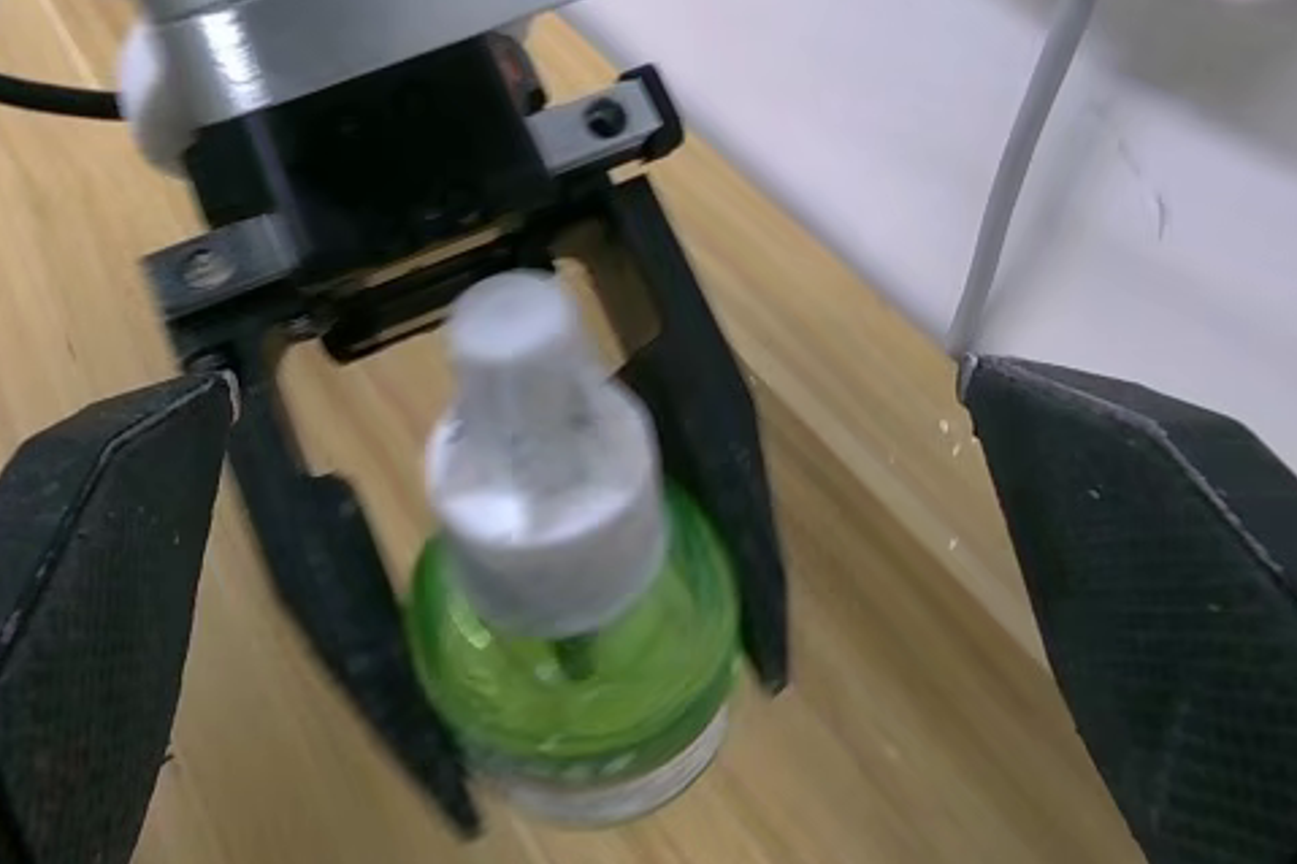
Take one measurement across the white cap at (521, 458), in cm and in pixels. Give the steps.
True span ≈ 2.4 cm
Endpoints: (429, 482), (650, 427)
Span in pixels = √((650 − 429)² + (482 − 427)²) = 228 px
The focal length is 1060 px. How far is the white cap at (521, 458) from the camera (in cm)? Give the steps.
Depth = focal length × true span / span in pixels = 1060 × 2.4 / 228 = 11.2 cm
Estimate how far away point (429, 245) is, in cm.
14.4
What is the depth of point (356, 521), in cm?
12.8
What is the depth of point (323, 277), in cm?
14.1
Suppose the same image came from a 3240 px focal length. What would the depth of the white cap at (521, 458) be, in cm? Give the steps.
Depth = focal length × true span / span in pixels = 3240 × 2.4 / 228 = 34.1 cm
